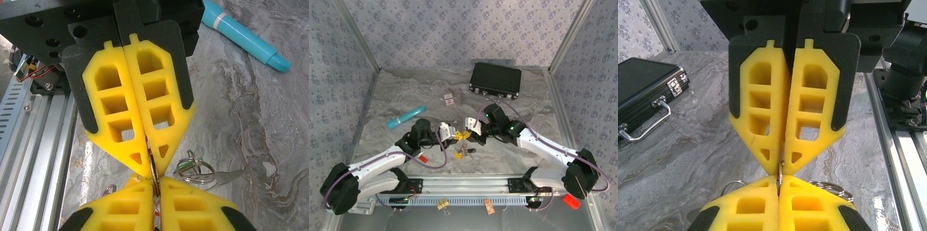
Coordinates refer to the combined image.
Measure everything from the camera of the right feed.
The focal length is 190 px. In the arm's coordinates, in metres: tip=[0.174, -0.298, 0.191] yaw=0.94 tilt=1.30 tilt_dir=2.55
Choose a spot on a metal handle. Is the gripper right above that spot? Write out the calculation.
Metal handle: at (652, 127)
Spot straight below the gripper: (777, 186)
Offset right in the image ≈ -0.279 m
Offset up in the image ≈ 0.227 m
Image right, in the arm's axes = (cos(yaw), sin(yaw)) = (cos(0.94), sin(0.94)) = (0.590, 0.808)
Image up, in the arm's axes = (-sin(yaw), cos(yaw)) = (-0.808, 0.590)
Move = offset right × image right + offset up × image up = -0.279 × (0.590, 0.808) + 0.227 × (-0.808, 0.590) = (-0.348, -0.092) m
New position = tip + move = (0.174, -0.298) + (-0.348, -0.092) = (-0.174, -0.390) m
Distance to move = √((-0.348)² + (-0.092)²) = 0.360 m
Lined up (within 0.02 m)? 0.360 ≥ 0.02, so no
